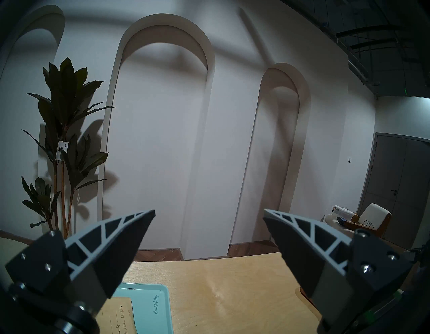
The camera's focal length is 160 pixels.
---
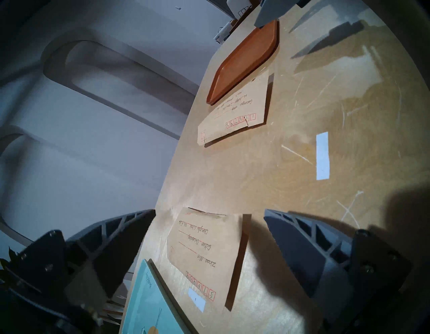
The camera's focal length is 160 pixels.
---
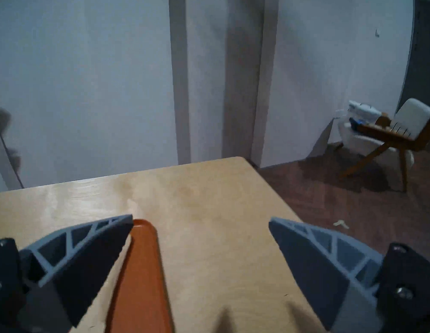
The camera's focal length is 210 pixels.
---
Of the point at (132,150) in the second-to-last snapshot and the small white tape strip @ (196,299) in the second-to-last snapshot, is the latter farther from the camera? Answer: No
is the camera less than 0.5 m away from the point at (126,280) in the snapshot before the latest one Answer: No
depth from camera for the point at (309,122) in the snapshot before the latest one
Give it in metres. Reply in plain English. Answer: Its depth is about 0.15 m.
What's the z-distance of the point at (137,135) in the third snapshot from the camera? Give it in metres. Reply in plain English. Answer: Its depth is about 1.42 m.
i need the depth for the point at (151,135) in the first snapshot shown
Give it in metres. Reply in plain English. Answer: Roughly 1.45 m.
